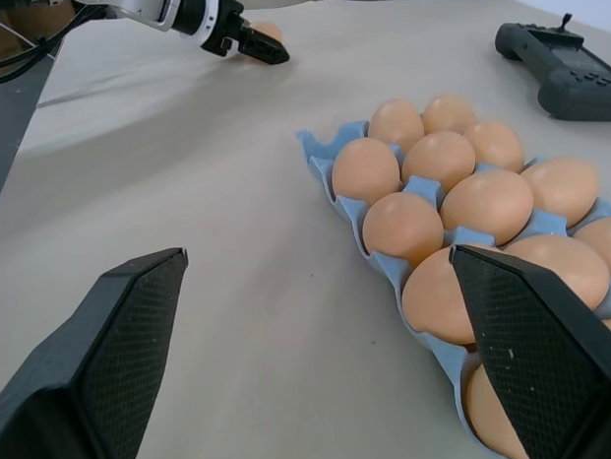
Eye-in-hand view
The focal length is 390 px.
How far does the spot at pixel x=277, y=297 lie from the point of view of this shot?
around 20.8 cm
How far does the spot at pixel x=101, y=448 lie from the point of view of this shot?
around 6.0 cm
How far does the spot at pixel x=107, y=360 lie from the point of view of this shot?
around 6.1 cm
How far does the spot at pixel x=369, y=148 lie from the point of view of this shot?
around 23.5 cm
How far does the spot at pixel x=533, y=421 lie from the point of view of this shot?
around 6.9 cm
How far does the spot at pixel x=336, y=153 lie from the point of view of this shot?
around 28.3 cm
